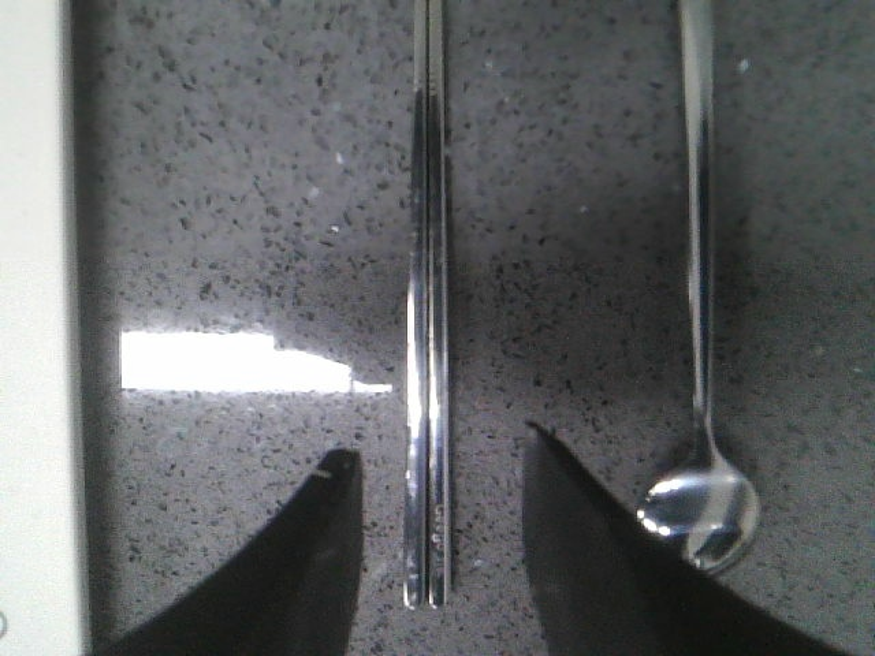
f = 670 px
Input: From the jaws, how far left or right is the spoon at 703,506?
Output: 3.1 in right
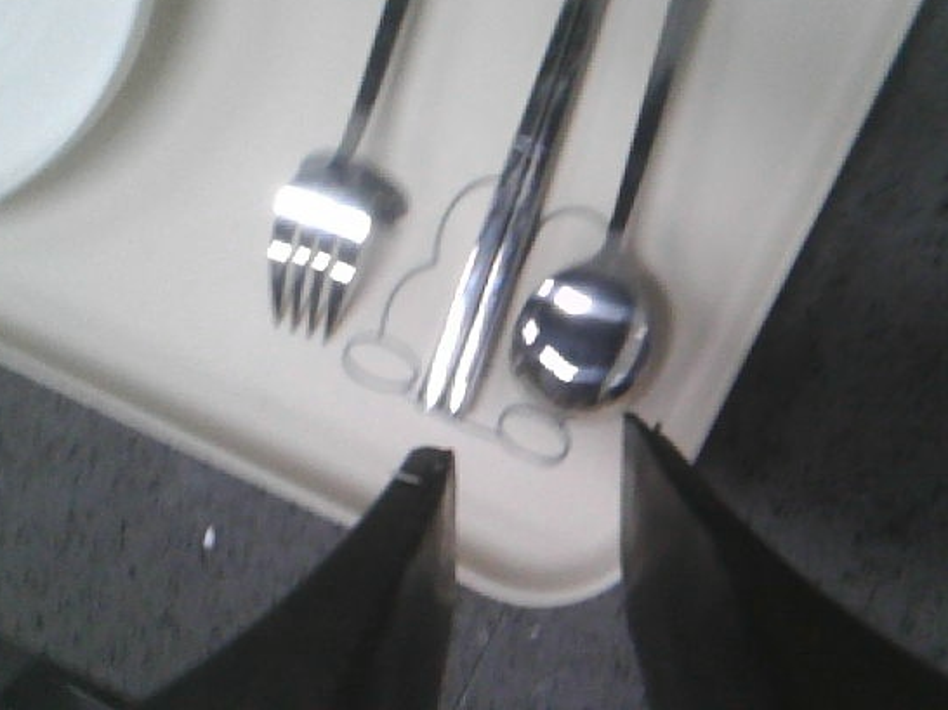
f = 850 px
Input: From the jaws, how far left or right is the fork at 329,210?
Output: 2.3 in left
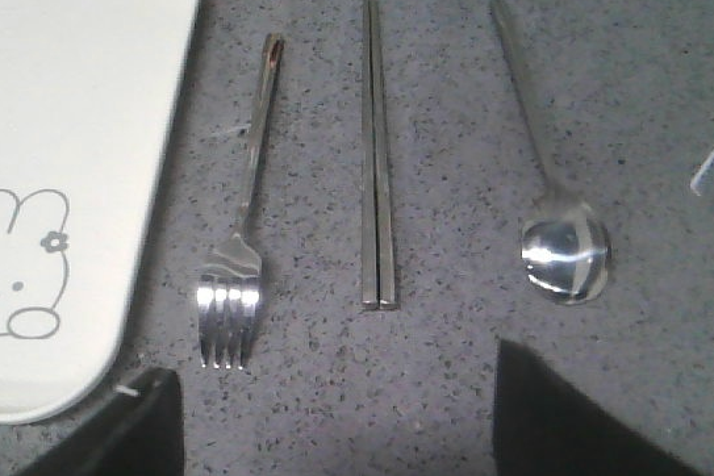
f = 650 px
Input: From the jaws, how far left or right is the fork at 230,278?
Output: 1.8 in left
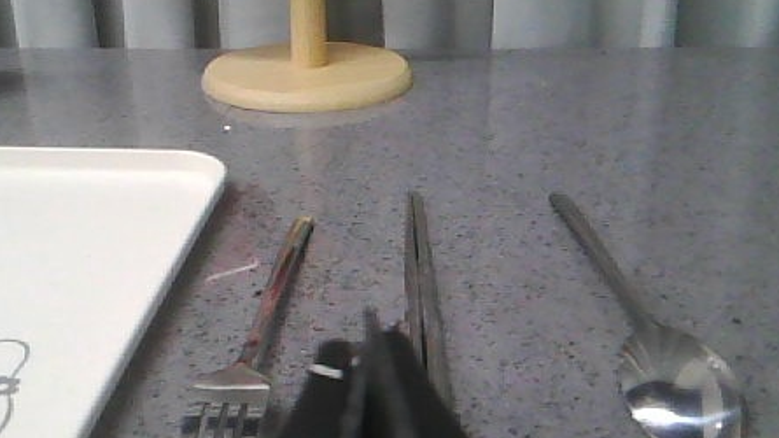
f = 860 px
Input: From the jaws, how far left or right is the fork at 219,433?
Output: 1.7 in left
